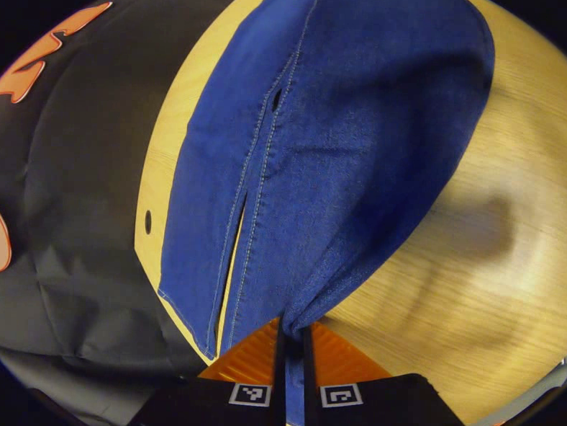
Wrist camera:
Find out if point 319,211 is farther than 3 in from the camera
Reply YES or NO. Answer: YES
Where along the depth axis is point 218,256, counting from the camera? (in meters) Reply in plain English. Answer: Point 218,256 has a depth from the camera of 0.233 m.
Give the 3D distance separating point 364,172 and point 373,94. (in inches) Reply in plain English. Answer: Taking depth into account, point 364,172 and point 373,94 are 2.2 in apart.
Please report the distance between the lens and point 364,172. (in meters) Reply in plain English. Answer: From where the picture was taken, point 364,172 is about 0.119 m away.
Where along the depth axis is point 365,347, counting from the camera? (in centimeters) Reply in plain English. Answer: Point 365,347 is at a depth of 12.0 cm.
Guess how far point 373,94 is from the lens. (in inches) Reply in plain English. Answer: The estimated depth of point 373,94 from the camera is 4.5 in.
